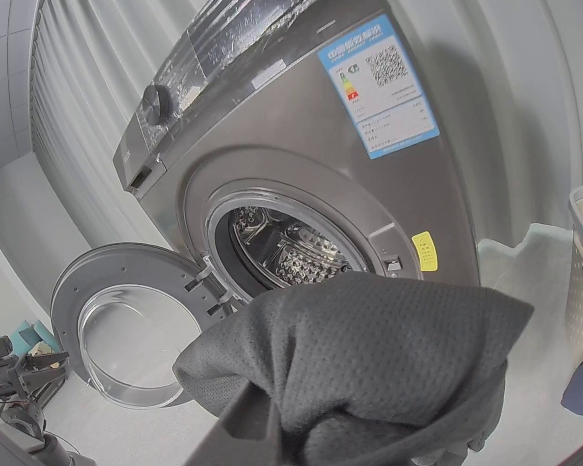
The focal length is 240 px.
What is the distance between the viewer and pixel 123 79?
91.5cm

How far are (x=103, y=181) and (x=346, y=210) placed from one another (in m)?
2.115

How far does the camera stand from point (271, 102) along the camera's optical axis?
0.723 ft

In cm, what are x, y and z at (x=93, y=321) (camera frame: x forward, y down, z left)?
(42.1, 20.3, 43.9)

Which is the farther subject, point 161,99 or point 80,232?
point 80,232

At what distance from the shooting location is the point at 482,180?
0.608 m

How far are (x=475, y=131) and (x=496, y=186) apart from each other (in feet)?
0.596

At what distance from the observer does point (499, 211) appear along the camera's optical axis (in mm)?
616

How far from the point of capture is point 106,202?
178.7 cm

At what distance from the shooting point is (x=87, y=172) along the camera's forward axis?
1.710 m

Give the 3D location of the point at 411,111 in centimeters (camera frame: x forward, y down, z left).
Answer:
(17.1, -10.0, -10.0)

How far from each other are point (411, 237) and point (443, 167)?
8.4cm

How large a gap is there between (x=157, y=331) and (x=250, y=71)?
538mm

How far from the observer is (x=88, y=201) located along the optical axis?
207.8 centimetres

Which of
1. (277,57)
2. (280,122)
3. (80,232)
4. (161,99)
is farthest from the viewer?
(80,232)

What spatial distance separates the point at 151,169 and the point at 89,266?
0.813 feet

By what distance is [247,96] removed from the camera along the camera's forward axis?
8.87 inches

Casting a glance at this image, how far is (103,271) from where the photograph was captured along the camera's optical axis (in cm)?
41.3

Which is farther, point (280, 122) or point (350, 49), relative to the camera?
point (280, 122)

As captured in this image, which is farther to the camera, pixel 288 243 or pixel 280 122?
pixel 288 243

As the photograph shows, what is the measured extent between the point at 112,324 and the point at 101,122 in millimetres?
1435

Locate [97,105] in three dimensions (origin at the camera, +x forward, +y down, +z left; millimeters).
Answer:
(1120, -794, 1226)

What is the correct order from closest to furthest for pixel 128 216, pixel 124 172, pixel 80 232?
1. pixel 124 172
2. pixel 128 216
3. pixel 80 232
